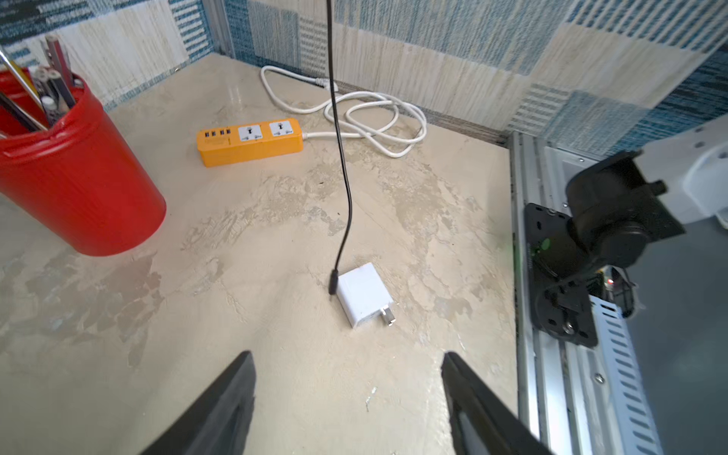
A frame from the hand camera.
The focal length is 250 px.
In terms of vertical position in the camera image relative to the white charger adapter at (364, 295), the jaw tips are further down.
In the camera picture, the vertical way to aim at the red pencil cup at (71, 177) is up.
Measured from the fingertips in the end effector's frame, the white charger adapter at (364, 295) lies 0.5 inches to the right, 4.2 inches down and 6.0 inches forward.
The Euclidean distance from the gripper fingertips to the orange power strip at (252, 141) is 15.1 inches.
